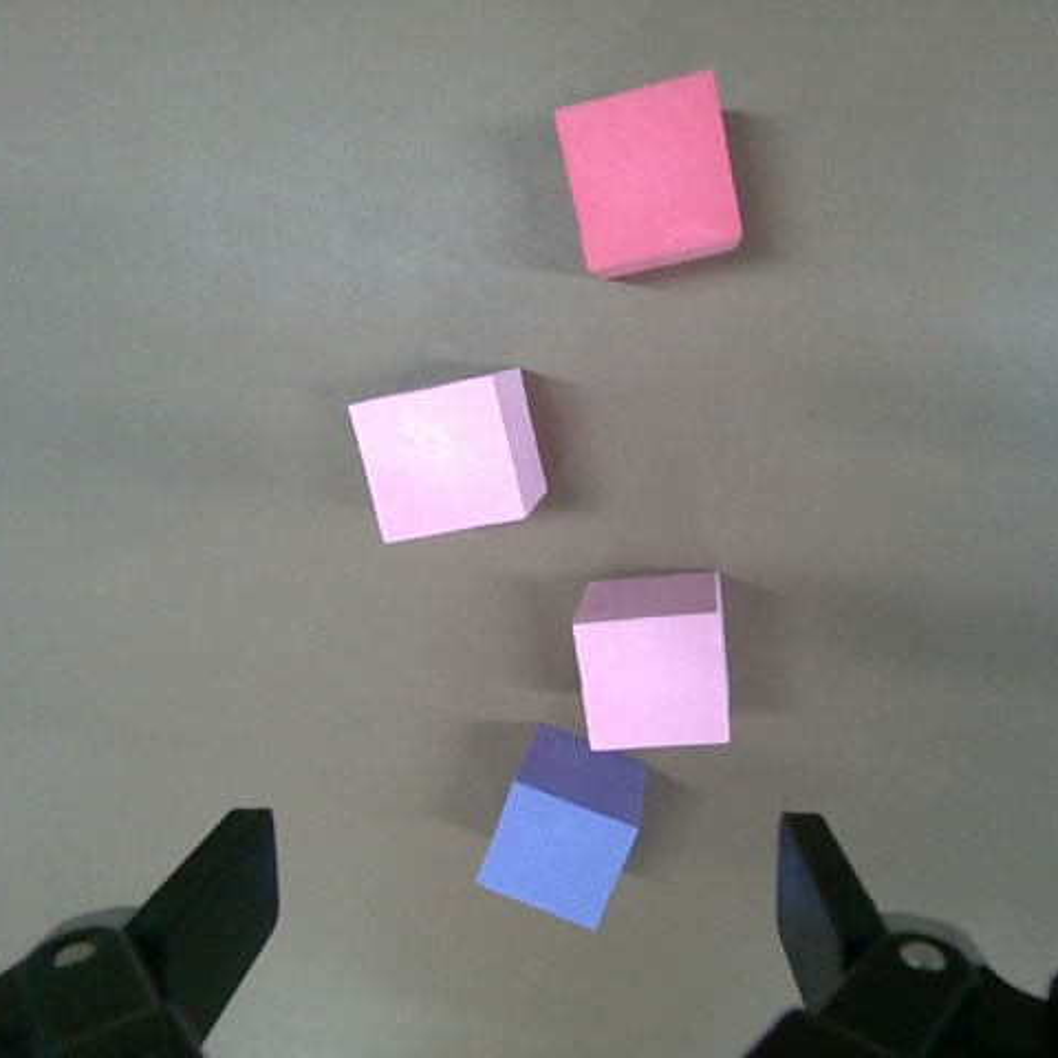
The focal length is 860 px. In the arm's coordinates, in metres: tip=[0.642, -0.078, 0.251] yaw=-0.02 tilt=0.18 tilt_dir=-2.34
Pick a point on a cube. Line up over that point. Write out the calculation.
Cube: pixel (569, 821)
Spot straight below the gripper: (622, 552)
Error right in the picture ≈ -0.021 m
Error up in the picture ≈ -0.112 m
Picture right, in the arm's axes = (cos(yaw), sin(yaw)) = (cos(-0.02), sin(-0.02)) = (1.000, -0.020)
Picture up, in the arm's axes = (-sin(yaw), cos(yaw)) = (0.020, 1.000)
Move = error right × picture right + error up × picture up = -0.021 × (1.000, -0.020) + (-0.112) × (0.020, 1.000) = (-0.023, -0.112) m
Goal = tip + move = (0.642, -0.078) + (-0.023, -0.112) = (0.619, -0.190) m
Distance to move = √((-0.023)² + (-0.112)²) = 0.114 m
Lined up to begin with (within 0.02 m)? 0.114 ≥ 0.02, so no
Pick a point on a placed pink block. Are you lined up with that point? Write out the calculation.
Placed pink block: pixel (649, 633)
Spot straight below the gripper: (622, 552)
Error right in the picture ≈ 0.015 m
Error up in the picture ≈ -0.021 m
Picture right, in the arm's axes = (cos(yaw), sin(yaw)) = (cos(-0.02), sin(-0.02)) = (1.000, -0.020)
Picture up, in the arm's axes = (-sin(yaw), cos(yaw)) = (0.020, 1.000)
Move = error right × picture right + error up × picture up = 0.015 × (1.000, -0.020) + (-0.021) × (0.020, 1.000) = (0.015, -0.021) m
Goal = tip + move = (0.642, -0.078) + (0.015, -0.021) = (0.657, -0.099) m
Distance to move = √(0.015² + (-0.021)²) = 0.026 m
Lined up (within 0.02 m)? 0.026 ≥ 0.02, so no
